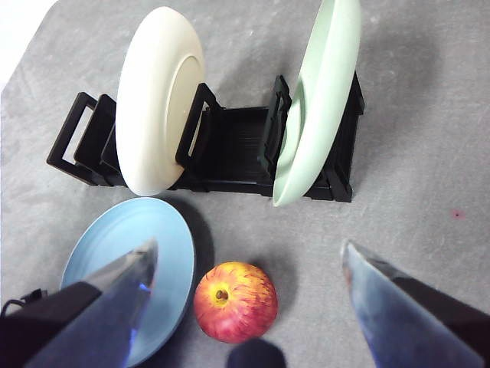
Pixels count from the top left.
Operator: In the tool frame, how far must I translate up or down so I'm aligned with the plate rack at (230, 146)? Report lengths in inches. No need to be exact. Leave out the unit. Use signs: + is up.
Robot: -2
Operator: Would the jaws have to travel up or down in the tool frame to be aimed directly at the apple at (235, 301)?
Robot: down
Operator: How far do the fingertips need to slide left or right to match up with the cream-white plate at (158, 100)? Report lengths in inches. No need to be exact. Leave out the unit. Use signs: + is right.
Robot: -3
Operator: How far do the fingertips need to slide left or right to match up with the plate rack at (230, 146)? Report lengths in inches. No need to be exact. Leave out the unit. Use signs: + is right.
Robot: -1
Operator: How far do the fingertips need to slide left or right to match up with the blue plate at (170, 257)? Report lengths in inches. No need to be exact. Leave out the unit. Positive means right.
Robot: -4
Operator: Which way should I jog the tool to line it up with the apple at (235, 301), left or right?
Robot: left
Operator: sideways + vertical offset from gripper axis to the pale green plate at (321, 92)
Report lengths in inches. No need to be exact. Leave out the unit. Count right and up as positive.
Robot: (2, 2)
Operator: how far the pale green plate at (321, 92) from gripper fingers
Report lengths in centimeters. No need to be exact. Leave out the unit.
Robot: 12
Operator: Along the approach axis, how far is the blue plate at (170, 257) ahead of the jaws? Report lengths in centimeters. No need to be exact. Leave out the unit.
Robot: 24
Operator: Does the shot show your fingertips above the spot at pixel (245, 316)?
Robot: yes
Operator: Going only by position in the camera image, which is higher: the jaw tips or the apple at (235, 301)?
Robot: the jaw tips
